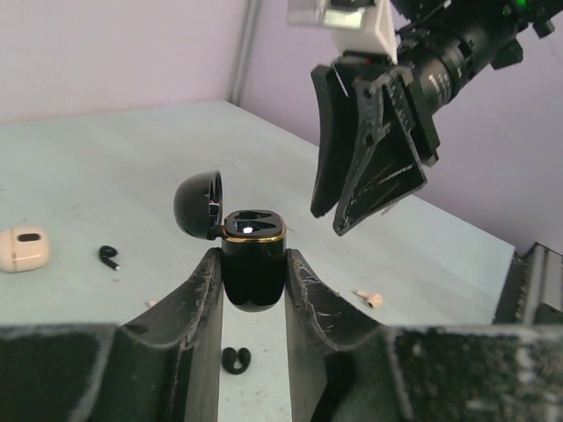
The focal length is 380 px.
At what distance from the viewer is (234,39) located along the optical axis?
0.873m

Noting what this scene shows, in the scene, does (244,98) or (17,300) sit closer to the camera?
(17,300)

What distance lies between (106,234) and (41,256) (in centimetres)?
8.0

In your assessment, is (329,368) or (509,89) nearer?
(329,368)

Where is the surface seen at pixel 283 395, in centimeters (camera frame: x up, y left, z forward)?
(-15.3, -0.2, 31.2)

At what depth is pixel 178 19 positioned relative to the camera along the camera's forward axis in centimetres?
72.5

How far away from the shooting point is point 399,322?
426 millimetres

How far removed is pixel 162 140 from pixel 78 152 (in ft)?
0.480

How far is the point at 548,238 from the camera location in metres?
0.683

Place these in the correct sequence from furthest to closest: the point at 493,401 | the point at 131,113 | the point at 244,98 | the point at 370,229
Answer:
the point at 244,98
the point at 131,113
the point at 370,229
the point at 493,401

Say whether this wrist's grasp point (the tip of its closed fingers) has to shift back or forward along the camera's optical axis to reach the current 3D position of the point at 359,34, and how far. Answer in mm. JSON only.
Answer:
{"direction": "forward", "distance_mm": 101}

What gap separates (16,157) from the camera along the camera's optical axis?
491mm

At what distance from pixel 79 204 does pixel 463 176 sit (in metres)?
0.654

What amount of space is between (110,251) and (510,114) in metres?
0.663

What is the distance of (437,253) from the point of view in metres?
0.576

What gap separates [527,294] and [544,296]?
0.024 meters

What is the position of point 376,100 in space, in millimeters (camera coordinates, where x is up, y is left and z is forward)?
(72, -62, 248)

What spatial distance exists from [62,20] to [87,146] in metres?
0.196

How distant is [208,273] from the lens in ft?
0.380

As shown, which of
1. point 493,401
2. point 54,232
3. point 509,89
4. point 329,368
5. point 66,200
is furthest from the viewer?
point 509,89

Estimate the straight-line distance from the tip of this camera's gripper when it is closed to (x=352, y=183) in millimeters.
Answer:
151

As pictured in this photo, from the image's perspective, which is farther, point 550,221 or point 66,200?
point 550,221

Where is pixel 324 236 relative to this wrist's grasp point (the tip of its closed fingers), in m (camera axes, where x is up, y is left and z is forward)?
(-0.017, -0.068, 0.386)

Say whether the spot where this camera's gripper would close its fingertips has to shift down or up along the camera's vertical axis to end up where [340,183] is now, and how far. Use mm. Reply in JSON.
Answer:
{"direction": "up", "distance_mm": 41}

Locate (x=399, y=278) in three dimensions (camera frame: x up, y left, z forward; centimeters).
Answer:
(-8.7, -15.3, 49.8)

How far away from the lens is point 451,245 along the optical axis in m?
0.608

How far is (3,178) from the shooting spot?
17.67 inches
